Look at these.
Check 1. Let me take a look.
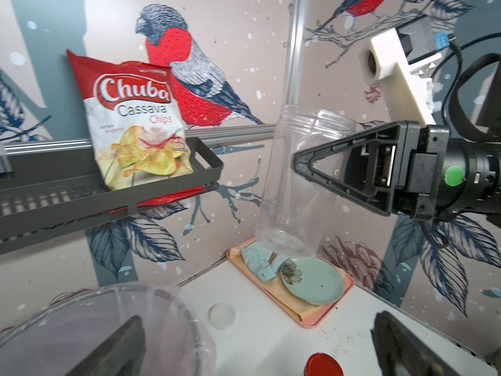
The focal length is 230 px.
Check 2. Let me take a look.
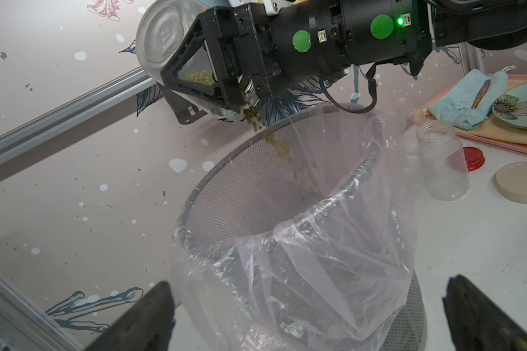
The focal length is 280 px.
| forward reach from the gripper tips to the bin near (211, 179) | 0.232 m |
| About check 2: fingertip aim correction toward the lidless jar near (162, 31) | left: 0.128 m, up: 0.054 m |
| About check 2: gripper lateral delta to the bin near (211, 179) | left: 0.120 m |
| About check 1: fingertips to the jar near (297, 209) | 0.123 m |
